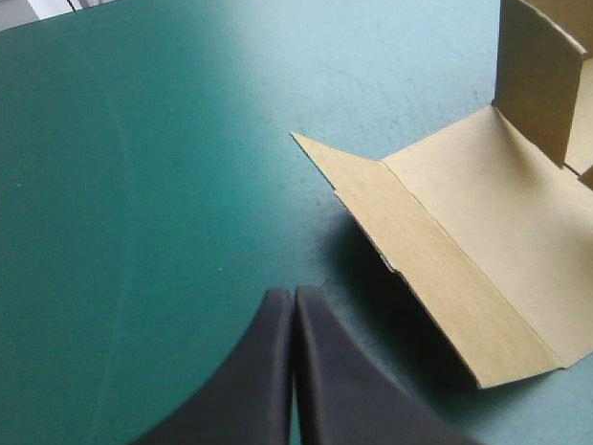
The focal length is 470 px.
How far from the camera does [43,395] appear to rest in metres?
0.300

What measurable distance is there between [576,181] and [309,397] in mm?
348

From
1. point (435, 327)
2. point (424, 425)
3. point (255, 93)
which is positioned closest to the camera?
point (424, 425)

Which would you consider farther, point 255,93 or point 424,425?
point 255,93

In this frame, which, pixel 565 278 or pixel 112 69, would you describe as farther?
pixel 112 69

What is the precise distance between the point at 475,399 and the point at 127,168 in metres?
0.312

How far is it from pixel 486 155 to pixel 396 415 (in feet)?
1.130

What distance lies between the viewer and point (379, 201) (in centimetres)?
31.6

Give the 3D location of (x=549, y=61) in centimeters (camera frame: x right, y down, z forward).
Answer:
(15.2, -9.7, 28.5)

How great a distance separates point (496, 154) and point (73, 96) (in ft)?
1.294

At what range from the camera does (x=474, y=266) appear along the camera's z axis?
321mm

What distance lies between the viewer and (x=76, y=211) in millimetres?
379

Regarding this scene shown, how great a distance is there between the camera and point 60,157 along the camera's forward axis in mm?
415

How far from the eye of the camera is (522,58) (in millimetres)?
312

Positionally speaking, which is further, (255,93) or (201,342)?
(255,93)

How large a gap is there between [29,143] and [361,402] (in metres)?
0.449

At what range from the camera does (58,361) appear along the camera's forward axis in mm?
311

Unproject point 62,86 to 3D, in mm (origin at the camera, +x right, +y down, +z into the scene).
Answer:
(-236, -137, 471)

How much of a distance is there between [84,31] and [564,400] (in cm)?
56.1

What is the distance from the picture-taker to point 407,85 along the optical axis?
434 millimetres

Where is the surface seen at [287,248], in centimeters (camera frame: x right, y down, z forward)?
(-0.7, 1.9, 34.6)

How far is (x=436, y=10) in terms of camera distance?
49.5 centimetres

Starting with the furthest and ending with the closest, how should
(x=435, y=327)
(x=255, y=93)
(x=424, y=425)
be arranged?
(x=255, y=93), (x=435, y=327), (x=424, y=425)
